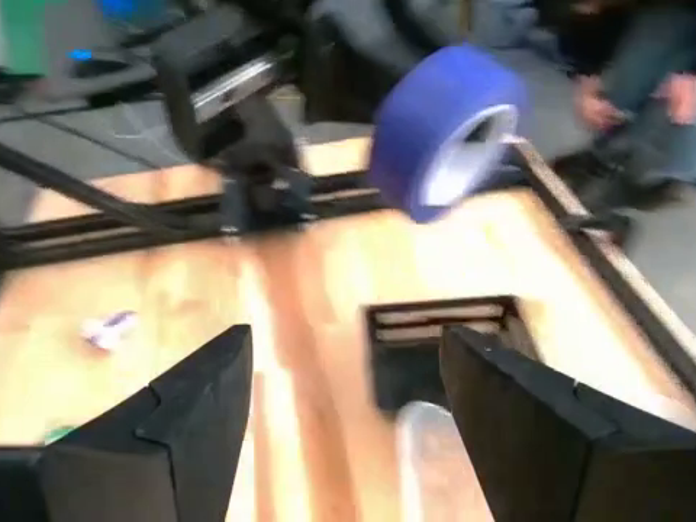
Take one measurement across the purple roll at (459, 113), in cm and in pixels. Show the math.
Real span ≈ 6.2 cm
Edge pixels: (380, 193), (507, 66)
Span in the image = sqrt((507 - 380)^2 + (193 - 66)^2) = 180 px
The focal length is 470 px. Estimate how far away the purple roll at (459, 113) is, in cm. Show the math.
Depth = focal length * real span / span in the image = 470 * 6.2 / 180 = 16.2 cm
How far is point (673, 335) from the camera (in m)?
0.462
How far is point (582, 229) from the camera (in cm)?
56.5
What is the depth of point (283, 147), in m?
0.565
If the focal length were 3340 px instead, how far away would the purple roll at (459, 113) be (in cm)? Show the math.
Depth = focal length * real span / span in the image = 3340 * 6.2 / 180 = 115.0 cm
